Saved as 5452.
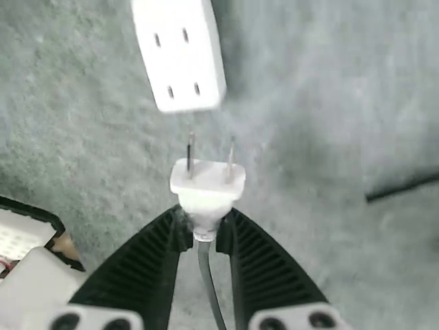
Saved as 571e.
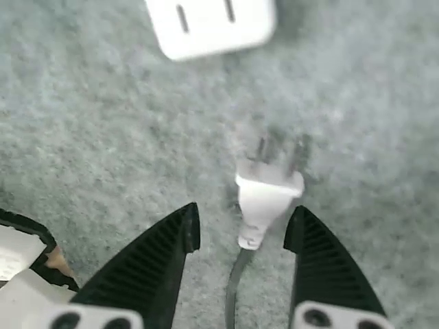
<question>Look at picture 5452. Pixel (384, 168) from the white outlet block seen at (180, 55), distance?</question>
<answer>About 11.2cm.</answer>
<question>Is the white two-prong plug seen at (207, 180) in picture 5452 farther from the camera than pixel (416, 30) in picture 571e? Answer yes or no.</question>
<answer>Yes.</answer>
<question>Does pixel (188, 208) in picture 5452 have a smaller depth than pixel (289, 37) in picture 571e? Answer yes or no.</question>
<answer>No.</answer>
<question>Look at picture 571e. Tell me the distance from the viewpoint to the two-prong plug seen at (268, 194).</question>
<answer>About 11.4cm.</answer>
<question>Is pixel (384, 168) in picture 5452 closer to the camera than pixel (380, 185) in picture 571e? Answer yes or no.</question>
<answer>No.</answer>
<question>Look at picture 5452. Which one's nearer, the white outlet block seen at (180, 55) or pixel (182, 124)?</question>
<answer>The white outlet block seen at (180, 55).</answer>
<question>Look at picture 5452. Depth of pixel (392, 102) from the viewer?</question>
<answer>About 13.7cm.</answer>
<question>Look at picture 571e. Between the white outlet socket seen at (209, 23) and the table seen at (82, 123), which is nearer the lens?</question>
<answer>The white outlet socket.</answer>
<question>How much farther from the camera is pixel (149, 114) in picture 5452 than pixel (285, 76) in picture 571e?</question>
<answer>6.5cm.</answer>
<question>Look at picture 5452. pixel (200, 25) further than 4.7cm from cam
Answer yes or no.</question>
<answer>Yes.</answer>
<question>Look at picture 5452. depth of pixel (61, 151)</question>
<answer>About 18.9cm.</answer>
